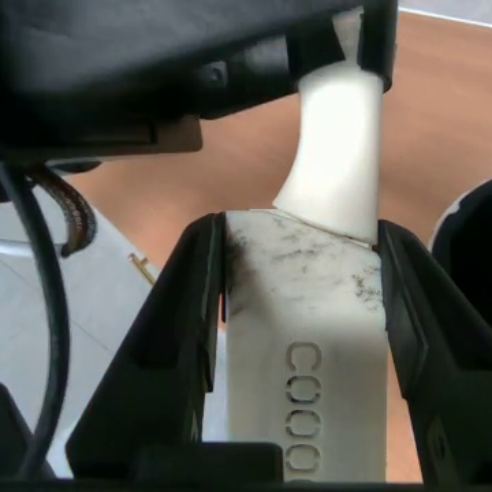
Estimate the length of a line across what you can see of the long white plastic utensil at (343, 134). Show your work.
Physical size ≈ 4.3 cm
Edge pixels: (323, 228), (358, 67)
Size in the image = sqrt((358 - 323)^2 + (228 - 67)^2) = 165 px
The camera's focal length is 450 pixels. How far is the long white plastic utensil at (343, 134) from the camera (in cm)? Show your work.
Depth = focal length * physical size / size in the image = 450 * 4.3 / 165 = 11.7 cm
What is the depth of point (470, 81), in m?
0.594
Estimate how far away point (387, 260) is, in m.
0.118
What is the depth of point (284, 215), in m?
0.126
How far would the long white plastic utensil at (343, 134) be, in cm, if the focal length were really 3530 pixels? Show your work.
Depth = focal length * physical size / size in the image = 3530 * 4.3 / 165 = 92.0 cm
